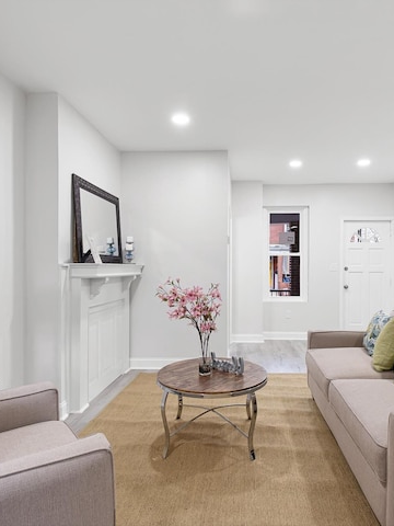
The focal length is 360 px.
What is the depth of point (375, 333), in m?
3.035
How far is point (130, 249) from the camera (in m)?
4.109
